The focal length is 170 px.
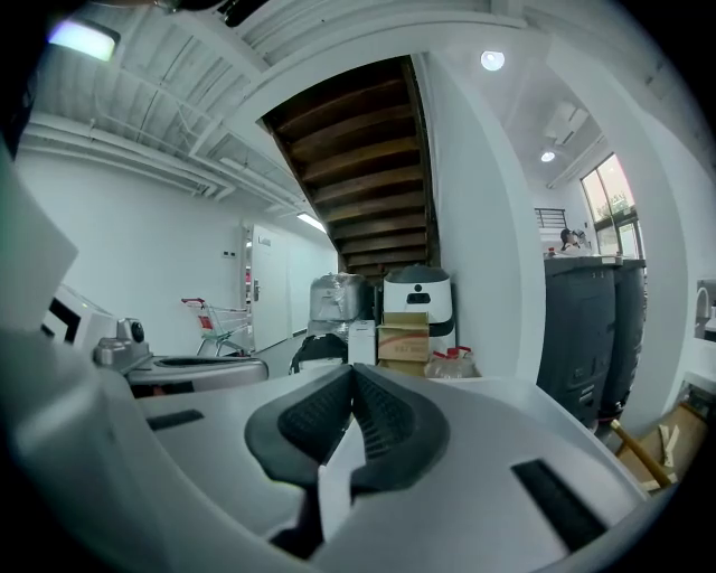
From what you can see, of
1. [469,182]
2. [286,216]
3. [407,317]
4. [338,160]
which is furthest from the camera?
[286,216]

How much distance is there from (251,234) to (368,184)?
192.2 cm

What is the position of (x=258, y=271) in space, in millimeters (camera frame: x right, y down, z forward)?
(-1520, -165, 2427)

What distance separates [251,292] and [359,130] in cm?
241.4

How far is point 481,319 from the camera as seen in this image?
0.74m

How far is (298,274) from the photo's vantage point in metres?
3.44

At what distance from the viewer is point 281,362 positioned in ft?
6.78

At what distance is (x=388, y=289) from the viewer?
1.28 metres

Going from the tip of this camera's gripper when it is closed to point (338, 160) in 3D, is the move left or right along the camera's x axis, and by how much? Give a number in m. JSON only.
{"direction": "left", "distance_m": 0.160}

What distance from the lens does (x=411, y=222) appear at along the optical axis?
1816 mm

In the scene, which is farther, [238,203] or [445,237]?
[238,203]

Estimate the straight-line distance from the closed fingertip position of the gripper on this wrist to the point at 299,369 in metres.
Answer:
1.14

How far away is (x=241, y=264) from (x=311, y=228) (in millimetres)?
2106

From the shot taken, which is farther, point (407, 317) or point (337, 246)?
point (337, 246)

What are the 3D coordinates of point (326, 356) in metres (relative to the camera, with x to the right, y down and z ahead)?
(-0.208, 0.517, 1.104)

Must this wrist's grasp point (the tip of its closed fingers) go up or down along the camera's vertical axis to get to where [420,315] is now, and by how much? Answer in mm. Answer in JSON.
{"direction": "down", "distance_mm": 158}

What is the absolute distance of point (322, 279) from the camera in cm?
156.8

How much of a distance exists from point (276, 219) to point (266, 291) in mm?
1371

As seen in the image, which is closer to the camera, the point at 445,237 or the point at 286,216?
the point at 445,237

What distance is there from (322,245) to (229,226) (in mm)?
2543

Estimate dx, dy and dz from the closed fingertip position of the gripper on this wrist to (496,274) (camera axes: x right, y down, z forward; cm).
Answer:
(57.2, -8.2, 46.0)

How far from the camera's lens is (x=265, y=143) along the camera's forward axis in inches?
48.18

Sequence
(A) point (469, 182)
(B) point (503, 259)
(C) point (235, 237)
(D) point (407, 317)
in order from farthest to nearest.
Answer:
(C) point (235, 237), (D) point (407, 317), (A) point (469, 182), (B) point (503, 259)

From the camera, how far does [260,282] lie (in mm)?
2443

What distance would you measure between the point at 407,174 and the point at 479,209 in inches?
38.99

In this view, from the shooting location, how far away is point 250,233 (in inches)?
91.07

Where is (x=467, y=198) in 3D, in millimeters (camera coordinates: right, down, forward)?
(629, -473, 798)
